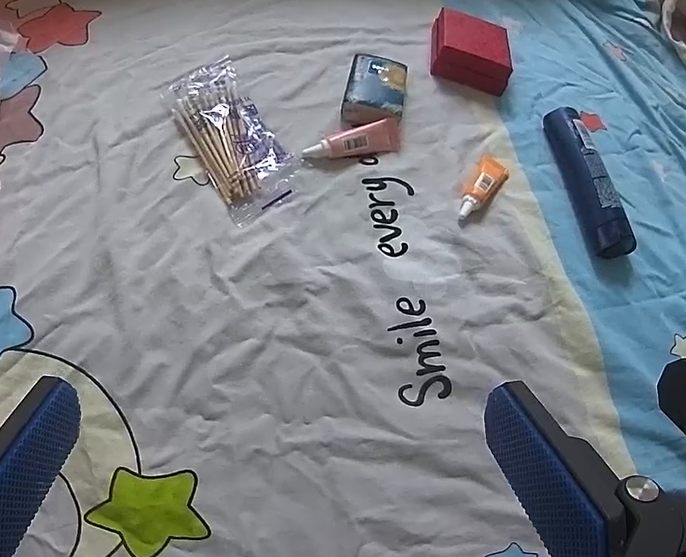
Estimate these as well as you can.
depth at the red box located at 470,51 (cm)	39
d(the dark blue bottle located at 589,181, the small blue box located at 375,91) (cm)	19
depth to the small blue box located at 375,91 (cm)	36
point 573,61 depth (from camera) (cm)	47
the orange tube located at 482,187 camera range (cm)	35
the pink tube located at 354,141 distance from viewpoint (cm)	34
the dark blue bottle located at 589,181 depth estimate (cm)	36
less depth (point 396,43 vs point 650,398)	point 650,398
